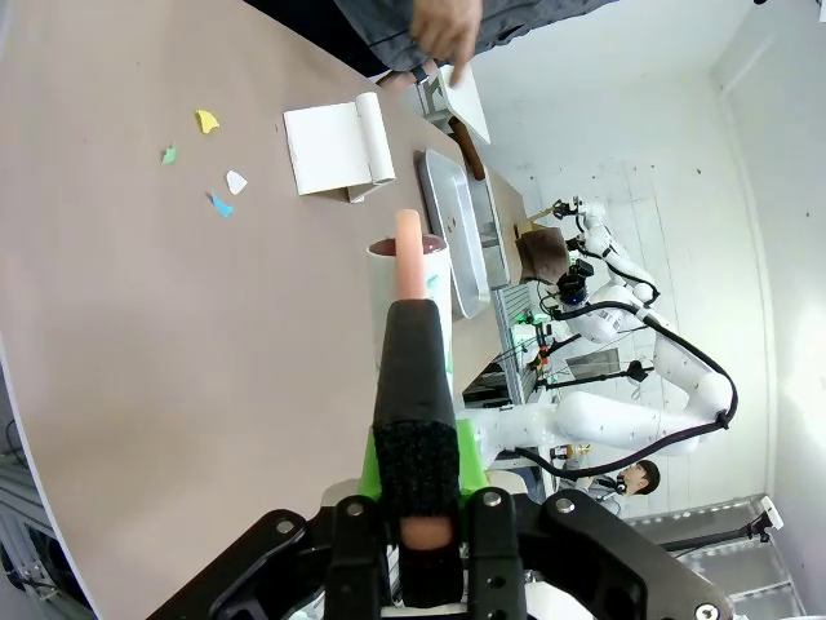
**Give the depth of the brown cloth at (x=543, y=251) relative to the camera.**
~1.077m

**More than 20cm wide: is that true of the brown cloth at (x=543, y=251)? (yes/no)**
no

